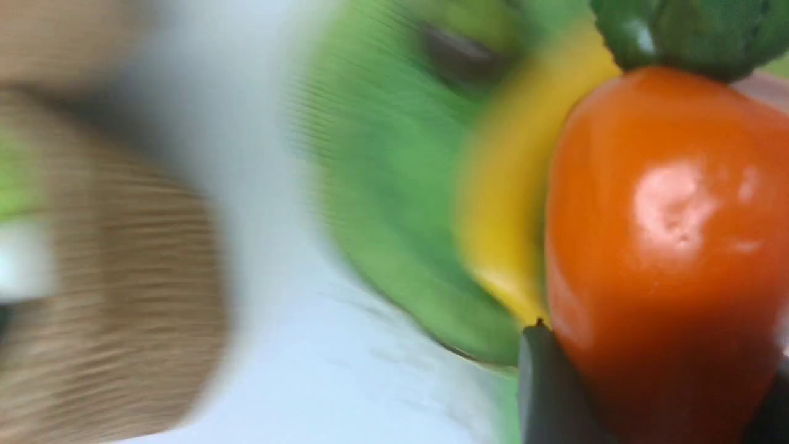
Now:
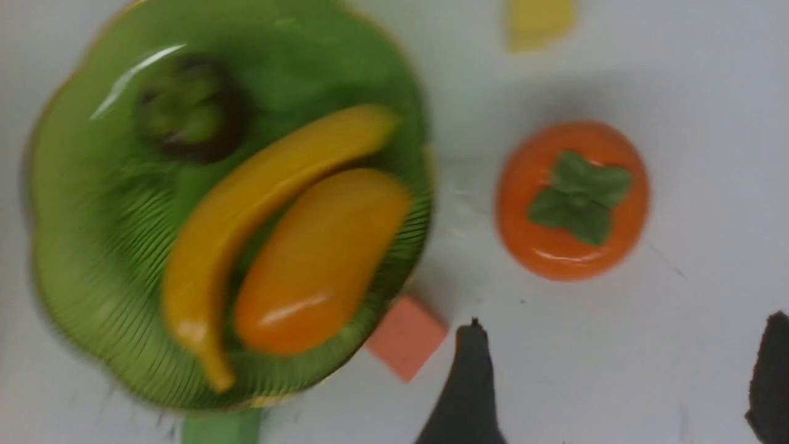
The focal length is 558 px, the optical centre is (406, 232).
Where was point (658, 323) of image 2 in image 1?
out of view
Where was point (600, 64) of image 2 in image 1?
out of view
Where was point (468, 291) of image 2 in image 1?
out of view
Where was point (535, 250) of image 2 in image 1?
out of view
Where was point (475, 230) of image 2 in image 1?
out of view
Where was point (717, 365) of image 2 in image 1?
out of view
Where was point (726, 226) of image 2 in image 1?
out of view
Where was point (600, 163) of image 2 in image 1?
out of view
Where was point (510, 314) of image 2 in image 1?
out of view
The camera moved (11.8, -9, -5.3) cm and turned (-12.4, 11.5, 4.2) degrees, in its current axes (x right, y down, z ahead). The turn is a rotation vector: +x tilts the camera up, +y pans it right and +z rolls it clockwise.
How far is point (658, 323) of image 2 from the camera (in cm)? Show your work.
In image 1: out of view, so can't triangulate
Depth ≈ 33.3 cm
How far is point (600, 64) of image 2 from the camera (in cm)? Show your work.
In image 1: out of view, so can't triangulate
Depth ≈ 35.3 cm
